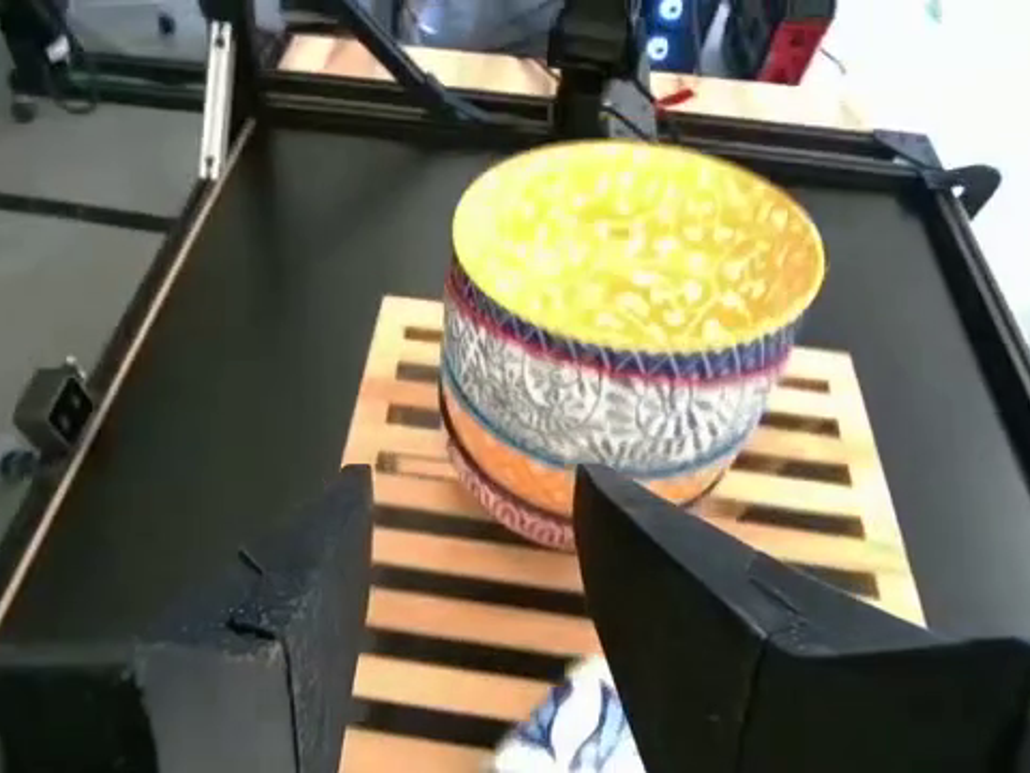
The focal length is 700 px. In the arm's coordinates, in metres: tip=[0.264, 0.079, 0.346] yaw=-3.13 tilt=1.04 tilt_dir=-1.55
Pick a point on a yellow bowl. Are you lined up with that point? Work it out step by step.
Yellow bowl: pixel (644, 250)
Spot straight below the gripper: (460, 751)
Offset right in the picture ≈ 0.071 m
Offset up in the picture ≈ 0.152 m
Picture right, in the arm's axes = (cos(yaw), sin(yaw)) = (cos(-3.13), sin(-3.13)) = (-1.000, -0.012)
Picture up, in the arm's axes = (-sin(yaw), cos(yaw)) = (0.012, -1.000)
Move = offset right · picture right + offset up · picture up = 0.071 · (-1.000, -0.012) + 0.152 · (0.012, -1.000) = (-0.069, -0.153) m
Target = tip + move = (0.264, 0.079) + (-0.069, -0.153) = (0.195, -0.074) m
Distance to move = √((-0.069)² + (-0.153)²) = 0.168 m
Lined up (within 0.02 m)? 0.168 ≥ 0.02, so no
